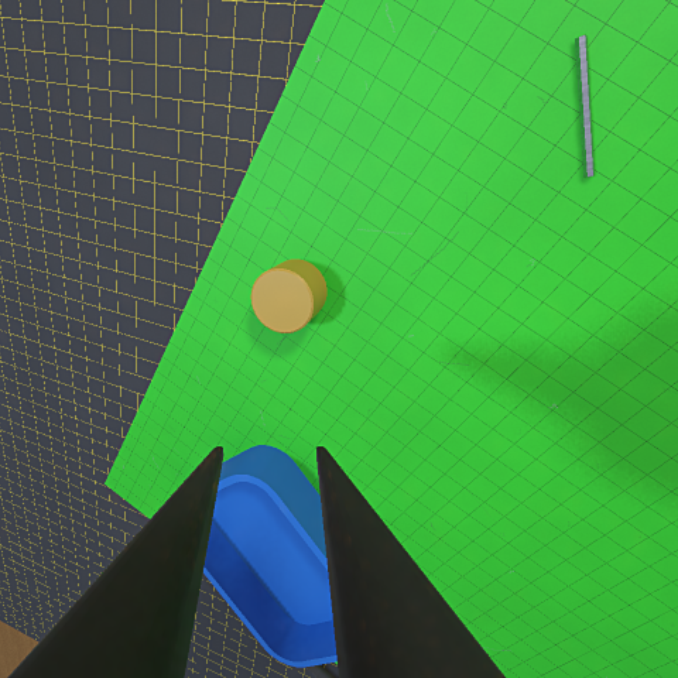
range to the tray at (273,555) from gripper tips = 22.2 centimetres
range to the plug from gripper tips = 30.4 centimetres
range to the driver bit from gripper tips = 17.2 centimetres
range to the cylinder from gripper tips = 10.1 centimetres
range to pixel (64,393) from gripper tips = 26.6 centimetres
